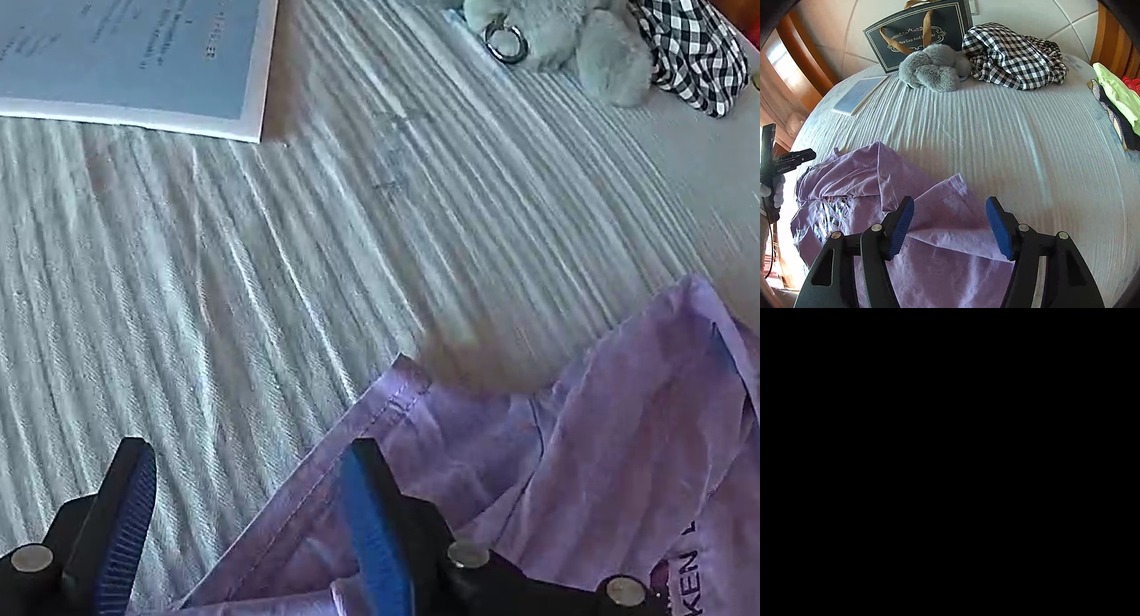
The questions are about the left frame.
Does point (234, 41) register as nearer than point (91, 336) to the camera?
No

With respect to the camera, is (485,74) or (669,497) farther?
(485,74)

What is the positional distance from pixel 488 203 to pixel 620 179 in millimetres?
108

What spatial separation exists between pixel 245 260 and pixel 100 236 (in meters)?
0.052

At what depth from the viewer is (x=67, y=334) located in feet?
0.508

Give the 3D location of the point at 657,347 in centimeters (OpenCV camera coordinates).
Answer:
(11.8, 1.6, 21.1)

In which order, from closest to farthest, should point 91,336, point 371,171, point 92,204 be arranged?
point 91,336
point 92,204
point 371,171

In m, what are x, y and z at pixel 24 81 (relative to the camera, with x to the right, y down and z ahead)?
(-0.150, -0.103, 0.191)

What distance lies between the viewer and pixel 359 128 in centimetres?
23.9

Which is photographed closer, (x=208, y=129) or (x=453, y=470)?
(x=453, y=470)

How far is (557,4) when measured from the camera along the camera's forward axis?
268 millimetres

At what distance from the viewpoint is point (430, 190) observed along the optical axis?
234 mm

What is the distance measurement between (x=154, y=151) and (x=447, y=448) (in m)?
0.155

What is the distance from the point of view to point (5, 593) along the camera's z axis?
5.5cm

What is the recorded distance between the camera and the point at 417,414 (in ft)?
0.567

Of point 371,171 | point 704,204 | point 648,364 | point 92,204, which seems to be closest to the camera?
point 92,204

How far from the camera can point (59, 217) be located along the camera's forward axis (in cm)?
17.2

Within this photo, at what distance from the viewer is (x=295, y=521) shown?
0.482 feet

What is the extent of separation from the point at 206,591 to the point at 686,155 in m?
0.386

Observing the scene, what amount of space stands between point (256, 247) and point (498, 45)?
8.26 inches

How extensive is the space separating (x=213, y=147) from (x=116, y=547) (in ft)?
0.562

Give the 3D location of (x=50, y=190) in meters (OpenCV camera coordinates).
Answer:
(-0.120, -0.046, 0.176)

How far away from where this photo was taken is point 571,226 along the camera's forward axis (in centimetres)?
25.5
